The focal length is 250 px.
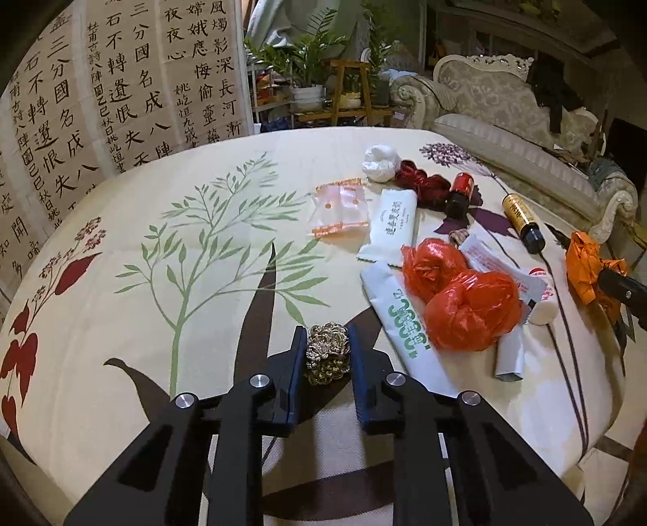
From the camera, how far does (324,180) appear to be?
0.836 feet

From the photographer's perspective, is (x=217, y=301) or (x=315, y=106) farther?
(x=315, y=106)

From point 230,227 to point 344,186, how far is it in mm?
105

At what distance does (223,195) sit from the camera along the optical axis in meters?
0.242

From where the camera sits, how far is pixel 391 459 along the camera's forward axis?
0.087m

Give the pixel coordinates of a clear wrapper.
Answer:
[342,211]

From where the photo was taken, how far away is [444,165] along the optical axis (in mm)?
287

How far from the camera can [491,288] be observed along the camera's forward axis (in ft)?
0.319

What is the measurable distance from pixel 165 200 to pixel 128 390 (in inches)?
9.05

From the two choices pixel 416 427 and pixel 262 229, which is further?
pixel 262 229

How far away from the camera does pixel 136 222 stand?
0.221 m

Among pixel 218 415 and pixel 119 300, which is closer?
pixel 218 415

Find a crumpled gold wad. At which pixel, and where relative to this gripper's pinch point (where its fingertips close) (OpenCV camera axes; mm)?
[326, 358], offset (0, 5, -20)

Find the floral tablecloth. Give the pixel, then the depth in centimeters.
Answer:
(162, 324), 13.6 centimeters

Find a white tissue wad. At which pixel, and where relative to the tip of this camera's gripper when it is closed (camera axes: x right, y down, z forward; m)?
(378, 162), offset (0.053, -0.147, 0.103)

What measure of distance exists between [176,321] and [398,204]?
191 mm

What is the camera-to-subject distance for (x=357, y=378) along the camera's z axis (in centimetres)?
8.5

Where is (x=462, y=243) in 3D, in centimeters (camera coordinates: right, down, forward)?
(9.6, -2.0, 15.6)

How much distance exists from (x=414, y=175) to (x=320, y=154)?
0.140 m

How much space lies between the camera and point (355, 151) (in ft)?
1.028

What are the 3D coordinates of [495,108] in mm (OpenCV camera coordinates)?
(1343, -1305, 1308)
